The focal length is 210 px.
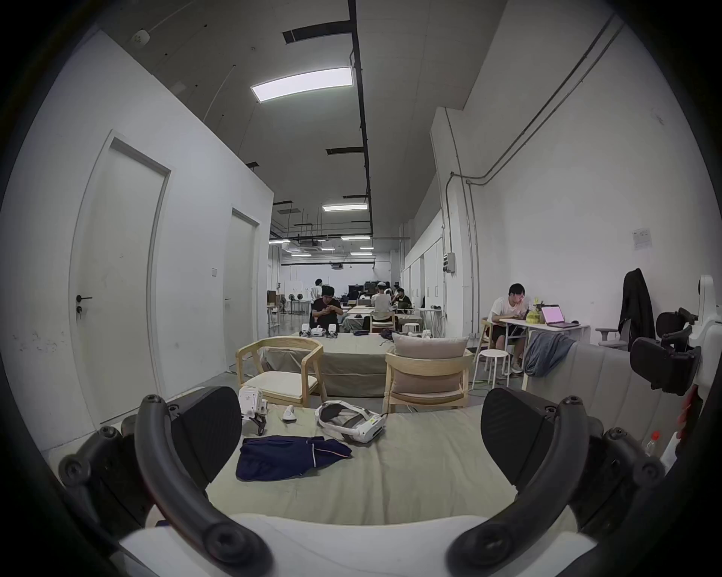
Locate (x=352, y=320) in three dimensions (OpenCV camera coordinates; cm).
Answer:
(-21.3, 78.8, 527.6)

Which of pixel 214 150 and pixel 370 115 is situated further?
pixel 370 115

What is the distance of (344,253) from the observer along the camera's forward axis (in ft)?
24.96

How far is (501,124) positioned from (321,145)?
457.5cm

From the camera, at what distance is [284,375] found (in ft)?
4.81

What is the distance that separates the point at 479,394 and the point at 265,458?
2117 millimetres

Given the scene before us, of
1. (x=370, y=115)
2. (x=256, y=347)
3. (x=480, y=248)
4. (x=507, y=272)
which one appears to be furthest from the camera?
(x=370, y=115)

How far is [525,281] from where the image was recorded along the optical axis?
2454mm

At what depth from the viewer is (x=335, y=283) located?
7.47m

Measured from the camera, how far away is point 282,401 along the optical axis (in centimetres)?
114.0

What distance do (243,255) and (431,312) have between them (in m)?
4.50

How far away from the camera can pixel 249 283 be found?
325.3cm

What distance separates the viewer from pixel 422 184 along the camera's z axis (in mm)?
6914

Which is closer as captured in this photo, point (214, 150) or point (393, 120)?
point (214, 150)

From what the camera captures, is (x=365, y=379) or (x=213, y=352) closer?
(x=365, y=379)

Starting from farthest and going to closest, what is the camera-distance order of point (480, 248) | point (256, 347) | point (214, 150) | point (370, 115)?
point (370, 115), point (480, 248), point (214, 150), point (256, 347)

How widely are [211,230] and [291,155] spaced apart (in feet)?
15.08

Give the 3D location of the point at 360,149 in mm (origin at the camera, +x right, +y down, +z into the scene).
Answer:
(-31, -4016, 5311)

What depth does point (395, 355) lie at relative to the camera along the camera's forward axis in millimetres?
1193

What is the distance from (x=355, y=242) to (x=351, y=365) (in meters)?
6.14

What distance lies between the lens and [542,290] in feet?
6.82

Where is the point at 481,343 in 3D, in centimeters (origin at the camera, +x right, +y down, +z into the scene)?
(176.7, 79.4, 277.6)

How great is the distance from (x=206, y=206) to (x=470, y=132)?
5111 mm
